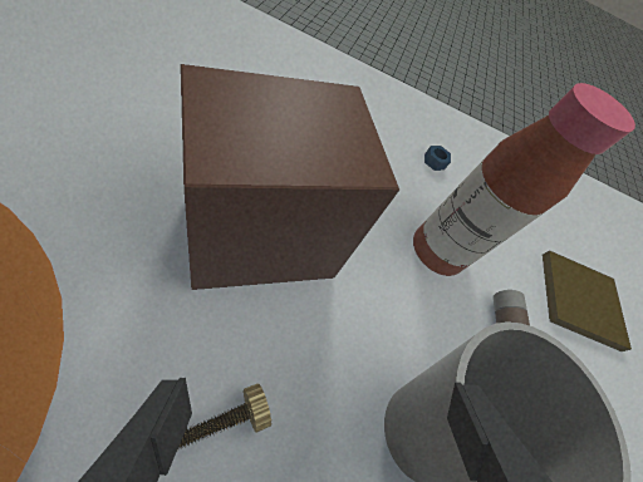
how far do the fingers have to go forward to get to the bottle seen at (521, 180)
around 8.7 centimetres
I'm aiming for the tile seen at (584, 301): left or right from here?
right
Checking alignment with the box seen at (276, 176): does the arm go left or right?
left
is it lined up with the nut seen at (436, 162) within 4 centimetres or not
no
